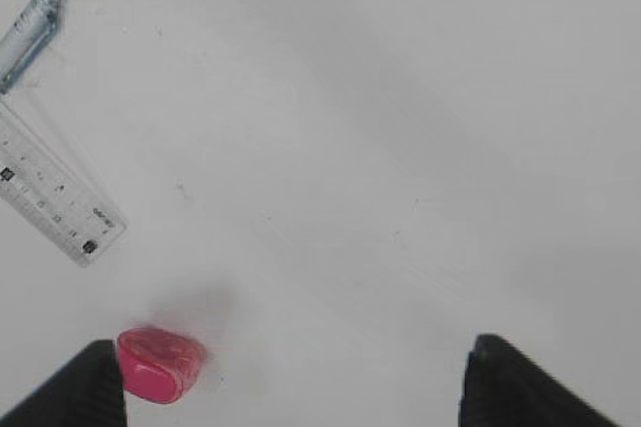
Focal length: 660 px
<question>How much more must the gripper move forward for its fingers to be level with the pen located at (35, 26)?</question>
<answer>21.1 centimeters or so.</answer>
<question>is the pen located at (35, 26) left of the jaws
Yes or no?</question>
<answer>yes</answer>
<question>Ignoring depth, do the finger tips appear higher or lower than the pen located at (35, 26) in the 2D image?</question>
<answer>In the 2D image, the finger tips appear lower than the pen located at (35, 26).</answer>
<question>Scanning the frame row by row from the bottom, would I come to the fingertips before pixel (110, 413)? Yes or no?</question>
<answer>No.</answer>
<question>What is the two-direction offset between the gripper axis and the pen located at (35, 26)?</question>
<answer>Go 10.9 centimeters left and 2.7 centimeters up.</answer>
